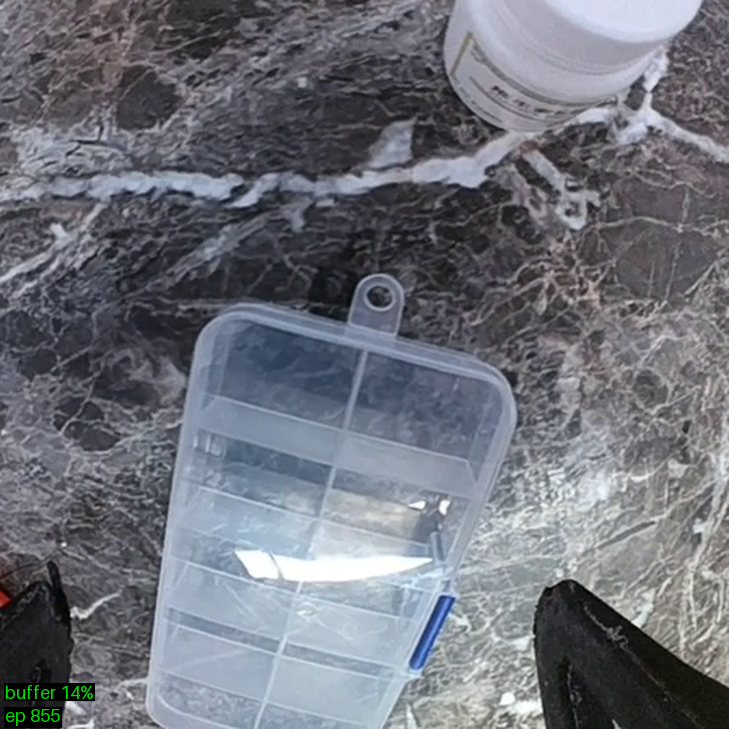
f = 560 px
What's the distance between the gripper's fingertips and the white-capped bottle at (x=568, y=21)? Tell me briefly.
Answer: approx 10.4 centimeters
